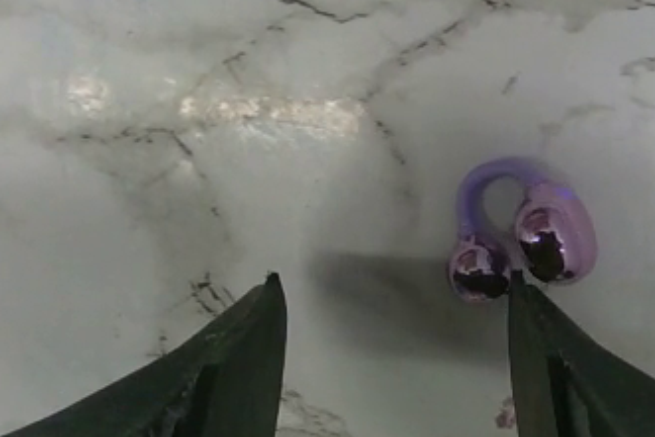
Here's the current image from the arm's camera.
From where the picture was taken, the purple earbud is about 0.139 meters away.
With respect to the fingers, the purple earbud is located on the right.
